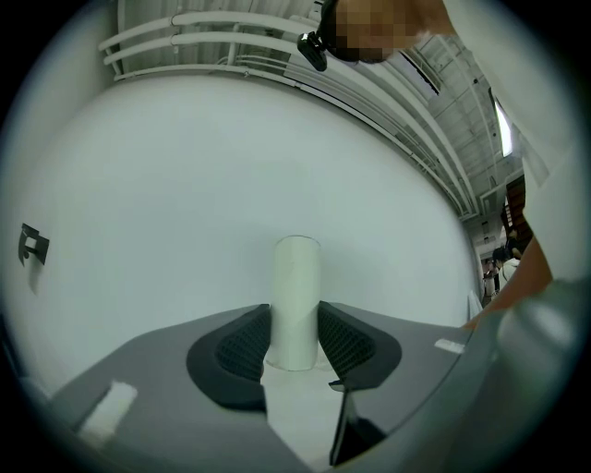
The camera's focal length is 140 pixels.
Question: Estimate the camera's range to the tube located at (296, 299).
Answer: approx. 10.6cm

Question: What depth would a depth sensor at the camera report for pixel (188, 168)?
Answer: approx. 36.0cm

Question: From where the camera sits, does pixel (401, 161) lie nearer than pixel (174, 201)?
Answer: no

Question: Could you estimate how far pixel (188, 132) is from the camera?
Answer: approx. 41.2cm

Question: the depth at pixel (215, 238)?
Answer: approx. 32.5cm

